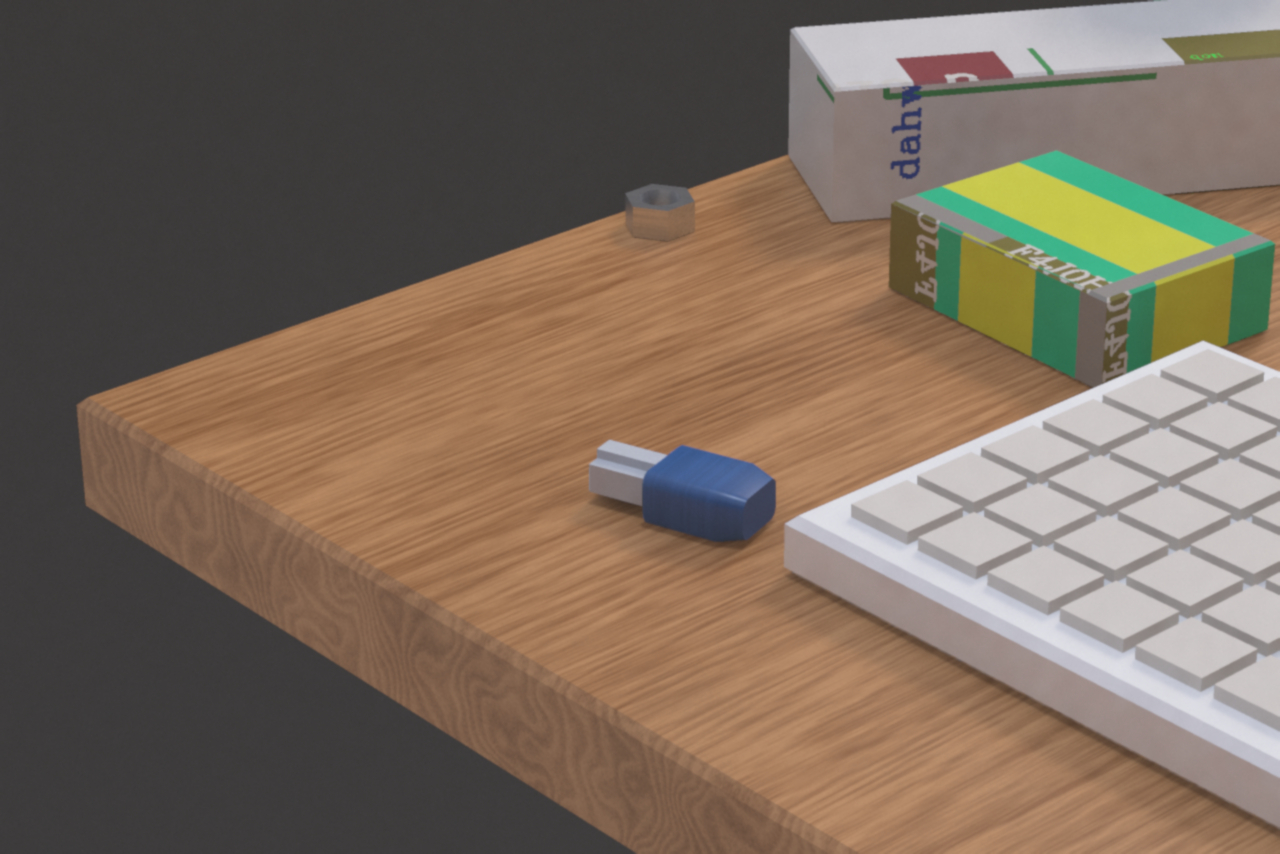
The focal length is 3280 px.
How far is the spot at pixel (x=733, y=632) from where the picture was taken (metres)? 0.652
depth from camera for the spot at pixel (x=1066, y=710)
I need it in metres. 0.619
As seen in the photo, which lies farther from the camera: the nut located at (x=660, y=212) or the plug located at (x=687, y=489)? nut
